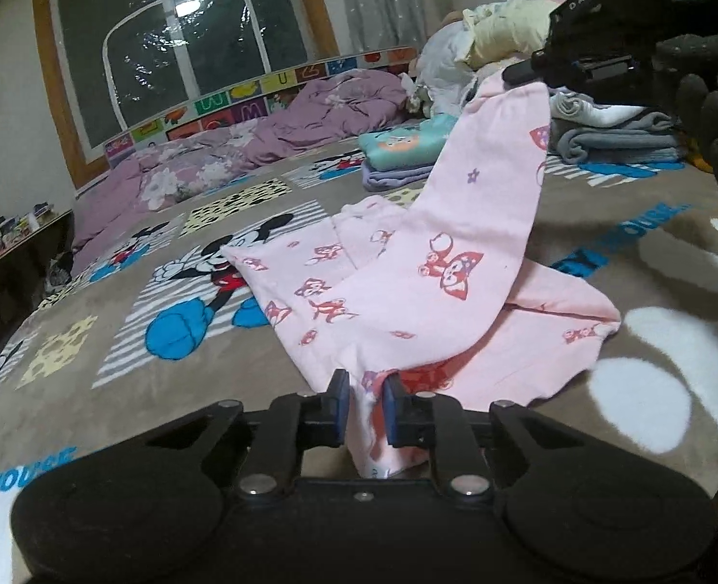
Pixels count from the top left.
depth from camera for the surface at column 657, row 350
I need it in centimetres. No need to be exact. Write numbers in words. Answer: fifteen centimetres
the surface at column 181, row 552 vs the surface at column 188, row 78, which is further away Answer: the surface at column 188, row 78
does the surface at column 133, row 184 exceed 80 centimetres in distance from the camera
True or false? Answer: true
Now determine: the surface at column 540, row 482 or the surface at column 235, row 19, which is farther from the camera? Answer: the surface at column 235, row 19
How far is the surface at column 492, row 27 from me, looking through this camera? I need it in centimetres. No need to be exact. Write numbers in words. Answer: seventy-six centimetres
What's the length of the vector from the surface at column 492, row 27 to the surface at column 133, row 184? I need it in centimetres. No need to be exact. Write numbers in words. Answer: one hundred forty-seven centimetres
